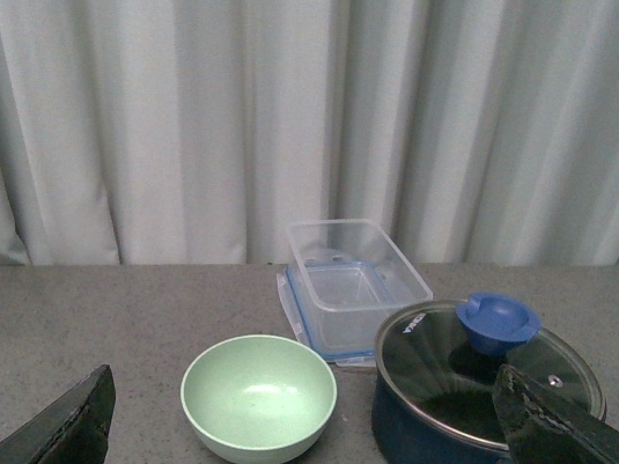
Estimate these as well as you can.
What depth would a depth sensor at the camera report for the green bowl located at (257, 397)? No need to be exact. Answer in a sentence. The z-distance from the camera to the green bowl is 45 centimetres.
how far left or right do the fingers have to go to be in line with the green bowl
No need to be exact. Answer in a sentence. The left/right gap between the gripper fingers and the green bowl measures 1 centimetre left.
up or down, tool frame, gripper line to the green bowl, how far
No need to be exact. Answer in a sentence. To bring the jaws onto the green bowl vertically in the wrist view, the gripper should travel 26 centimetres down.
